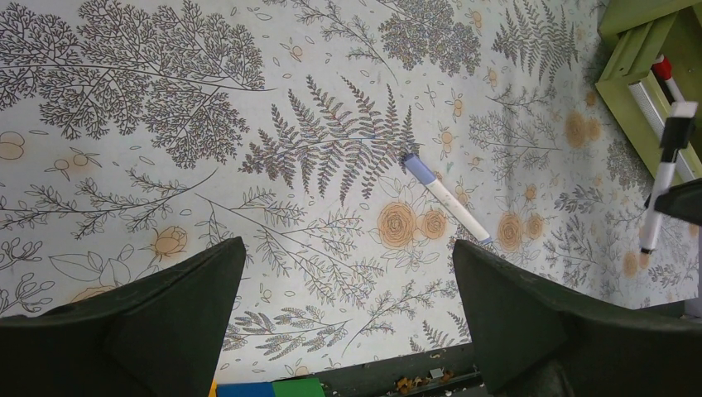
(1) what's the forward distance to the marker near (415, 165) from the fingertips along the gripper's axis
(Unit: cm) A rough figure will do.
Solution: 14
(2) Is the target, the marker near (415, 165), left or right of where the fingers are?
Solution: right
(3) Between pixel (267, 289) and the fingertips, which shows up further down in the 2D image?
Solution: pixel (267, 289)
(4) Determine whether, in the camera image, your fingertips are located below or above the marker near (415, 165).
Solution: below
